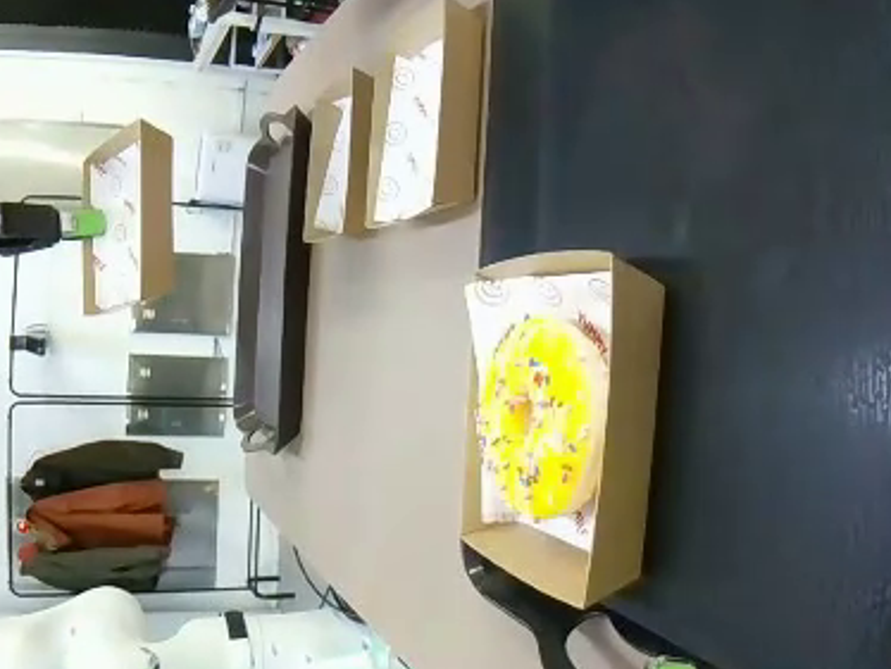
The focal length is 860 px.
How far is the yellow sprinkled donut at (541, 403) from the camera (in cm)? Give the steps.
Physical span ≈ 8.8 cm
Edge pixels: (531, 515), (551, 320)
Span in pixels = √((551 − 531)² + (515 − 320)²) = 196 px
Distance from the camera = focal length × physical span / span in pixels = 860 × 8.8 / 196 = 38.6 cm
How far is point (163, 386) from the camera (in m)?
4.39
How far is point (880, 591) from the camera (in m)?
0.24
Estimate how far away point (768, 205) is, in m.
0.29
